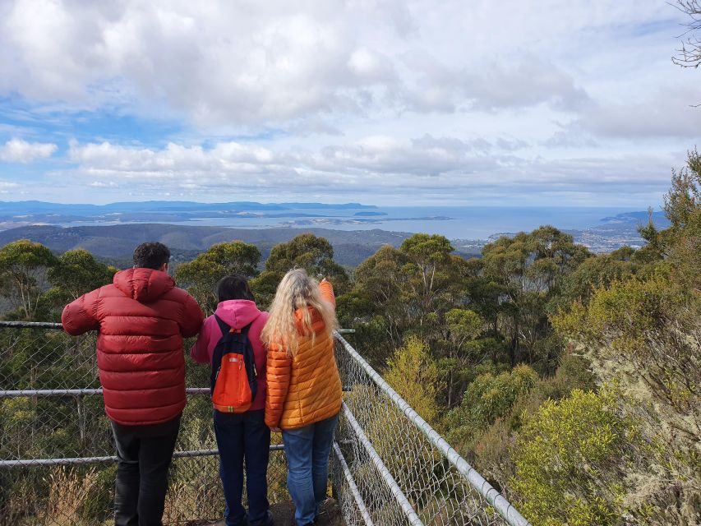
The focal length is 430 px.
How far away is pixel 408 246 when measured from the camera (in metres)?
23.8

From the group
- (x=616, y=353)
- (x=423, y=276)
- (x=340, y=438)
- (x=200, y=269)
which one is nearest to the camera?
(x=340, y=438)

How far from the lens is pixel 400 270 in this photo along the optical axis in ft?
77.4

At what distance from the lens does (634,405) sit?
23.0 ft

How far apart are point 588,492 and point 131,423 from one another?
7576 millimetres

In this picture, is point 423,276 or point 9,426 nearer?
point 9,426

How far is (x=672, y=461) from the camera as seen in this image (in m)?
5.46

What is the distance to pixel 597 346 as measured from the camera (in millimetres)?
11102

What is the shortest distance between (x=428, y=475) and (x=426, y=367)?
16.4 m

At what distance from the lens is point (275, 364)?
7.63 ft

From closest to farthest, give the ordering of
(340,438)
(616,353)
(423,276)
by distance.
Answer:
(340,438) < (616,353) < (423,276)

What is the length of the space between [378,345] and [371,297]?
2604 millimetres

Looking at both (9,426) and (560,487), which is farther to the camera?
(9,426)

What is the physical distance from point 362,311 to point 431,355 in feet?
13.5

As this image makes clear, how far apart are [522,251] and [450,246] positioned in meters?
5.92

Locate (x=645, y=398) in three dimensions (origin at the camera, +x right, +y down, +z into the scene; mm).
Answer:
(4986, 2285, 7270)

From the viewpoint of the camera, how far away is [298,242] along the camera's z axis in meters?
22.0

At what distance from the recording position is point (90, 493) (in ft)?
13.6

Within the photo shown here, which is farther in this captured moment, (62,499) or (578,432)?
(578,432)

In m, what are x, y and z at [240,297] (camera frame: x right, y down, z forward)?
(-0.64, 0.20, 2.49)

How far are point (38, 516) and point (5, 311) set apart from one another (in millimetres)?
20490

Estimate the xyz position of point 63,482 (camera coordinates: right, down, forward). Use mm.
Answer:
(-2198, 1679, 3297)

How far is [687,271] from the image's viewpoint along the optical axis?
1332cm
